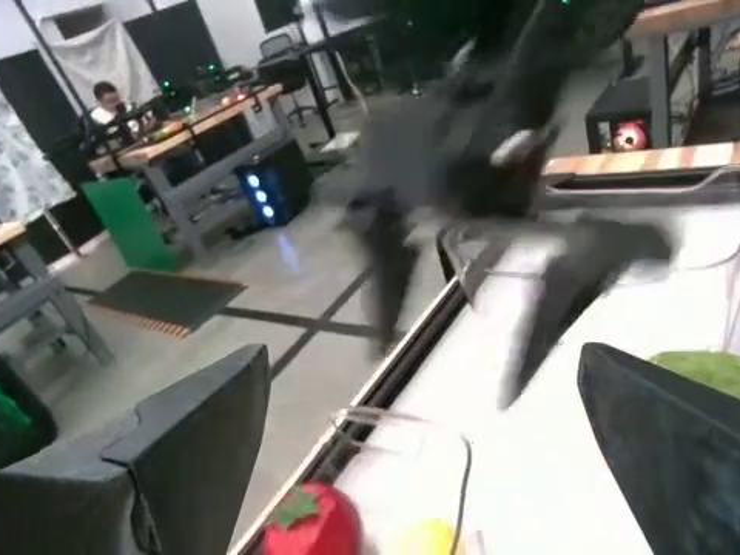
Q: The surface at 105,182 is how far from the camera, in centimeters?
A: roughly 333.6 centimeters
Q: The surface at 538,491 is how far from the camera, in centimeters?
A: roughly 36.3 centimeters
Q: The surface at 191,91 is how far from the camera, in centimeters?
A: roughly 359.7 centimeters
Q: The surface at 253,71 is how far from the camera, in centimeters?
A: roughly 373.1 centimeters
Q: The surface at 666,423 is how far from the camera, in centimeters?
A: roughly 7.7 centimeters
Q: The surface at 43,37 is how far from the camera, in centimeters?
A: roughly 368.6 centimeters
